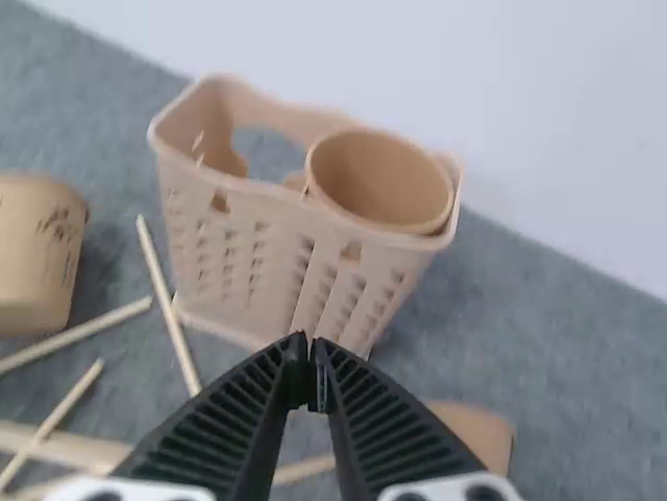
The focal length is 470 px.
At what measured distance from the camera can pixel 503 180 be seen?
43.3 cm

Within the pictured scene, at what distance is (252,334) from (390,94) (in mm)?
248

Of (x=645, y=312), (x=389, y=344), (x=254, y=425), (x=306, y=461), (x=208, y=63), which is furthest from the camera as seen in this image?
(x=208, y=63)

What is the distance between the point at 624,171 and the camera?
381mm

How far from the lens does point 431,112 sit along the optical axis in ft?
1.384

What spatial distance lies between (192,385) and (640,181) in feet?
1.228

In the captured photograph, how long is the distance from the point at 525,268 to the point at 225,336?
26.9cm

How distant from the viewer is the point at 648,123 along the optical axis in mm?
353

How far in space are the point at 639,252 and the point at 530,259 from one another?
0.295 ft

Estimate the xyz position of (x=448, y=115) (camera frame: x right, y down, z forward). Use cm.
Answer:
(9.3, -12.0, 41.7)

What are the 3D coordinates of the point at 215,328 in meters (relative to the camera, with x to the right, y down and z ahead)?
(-0.090, 0.054, 0.331)

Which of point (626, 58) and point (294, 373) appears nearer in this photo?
point (294, 373)

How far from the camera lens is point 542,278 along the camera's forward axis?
0.423 m

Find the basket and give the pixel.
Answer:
(282,245)

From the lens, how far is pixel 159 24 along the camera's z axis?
49.8 cm

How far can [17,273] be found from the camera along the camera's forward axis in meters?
0.276

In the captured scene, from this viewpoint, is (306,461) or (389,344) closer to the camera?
(306,461)

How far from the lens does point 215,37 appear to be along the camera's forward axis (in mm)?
478
